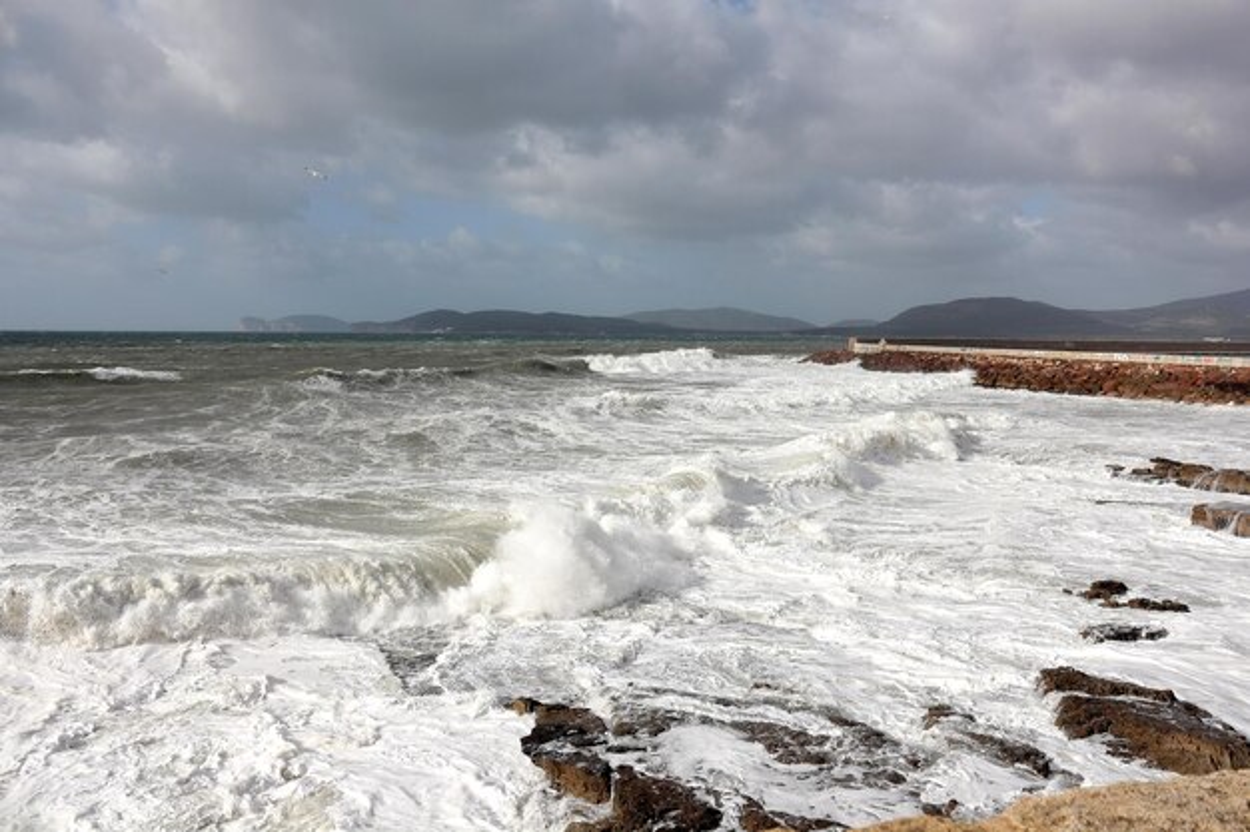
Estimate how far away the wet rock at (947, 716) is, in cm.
535.9
